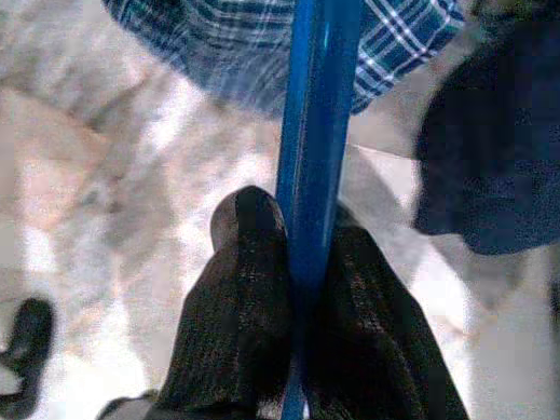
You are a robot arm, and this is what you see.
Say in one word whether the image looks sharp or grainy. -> Grainy
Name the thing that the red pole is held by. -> The pole is blue; black gripper fingers hold it.
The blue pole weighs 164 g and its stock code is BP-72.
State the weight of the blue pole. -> 164 g
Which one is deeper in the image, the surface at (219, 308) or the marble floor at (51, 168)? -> the marble floor at (51, 168)
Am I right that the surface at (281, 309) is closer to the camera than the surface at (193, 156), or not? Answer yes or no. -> yes
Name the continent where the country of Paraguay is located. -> Paraguay is in South America.
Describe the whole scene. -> Black gripper fingers are closed around a long blue pole above a shiny, mottled marble-like floor. Blue plaid fabric is at the top, with dark navy fabric on the right. A black object, perhaps a shoe or sandal, is at the lower left.
